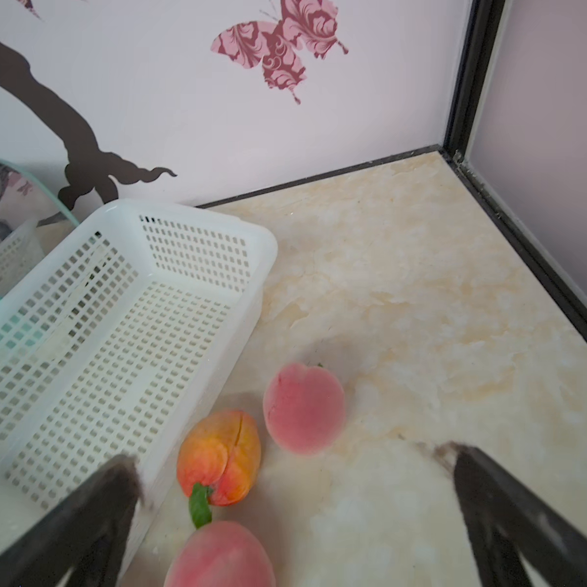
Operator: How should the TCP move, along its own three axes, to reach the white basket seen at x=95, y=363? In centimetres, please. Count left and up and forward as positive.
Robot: +25.1, -17.7, +26.0
